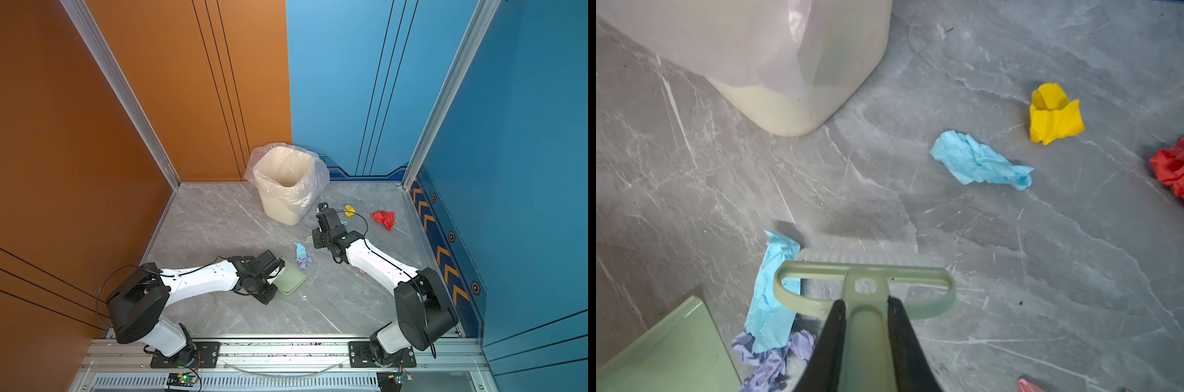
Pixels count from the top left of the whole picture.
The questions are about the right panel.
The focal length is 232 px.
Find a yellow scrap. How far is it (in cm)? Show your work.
Location: (1054, 117)
Opposite edges: (1030, 117), (1079, 107)
Apparent size = √((1079 - 1030)² + (117 - 107)²) = 50 px
True size ≈ 4.5 cm
Depth = focal length · true size / apparent size = 232 · 4.5 / 50 = 20.9 cm
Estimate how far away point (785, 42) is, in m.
0.11
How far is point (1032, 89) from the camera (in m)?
0.26
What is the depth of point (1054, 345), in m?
0.19
